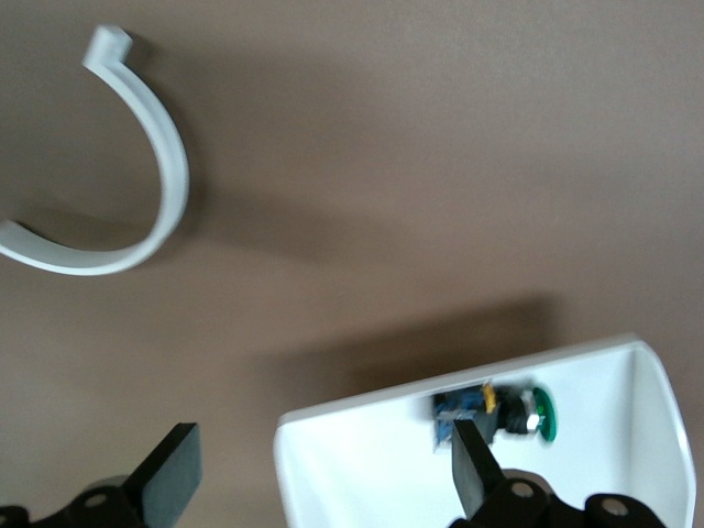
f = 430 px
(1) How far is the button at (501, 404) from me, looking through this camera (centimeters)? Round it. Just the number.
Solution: 30
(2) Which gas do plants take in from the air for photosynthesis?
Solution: Carbon dioxide
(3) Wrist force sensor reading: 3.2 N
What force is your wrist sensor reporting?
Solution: 3.2 N
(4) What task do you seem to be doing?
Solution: I seem to be picking up a small part from a bin or placing it there.
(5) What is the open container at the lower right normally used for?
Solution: Holding or storing small items
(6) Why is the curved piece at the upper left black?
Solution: The curved piece at the upper left is white, not black.
